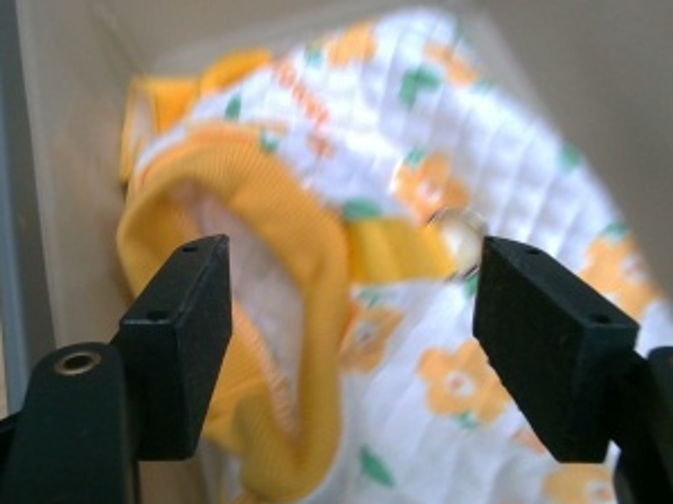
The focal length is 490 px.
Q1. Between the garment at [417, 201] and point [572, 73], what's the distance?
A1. 8.3cm

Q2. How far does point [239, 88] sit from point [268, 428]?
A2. 11.4cm

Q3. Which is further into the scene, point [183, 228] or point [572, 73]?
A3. Point [572, 73]

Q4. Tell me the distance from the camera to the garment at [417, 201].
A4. 17.4cm

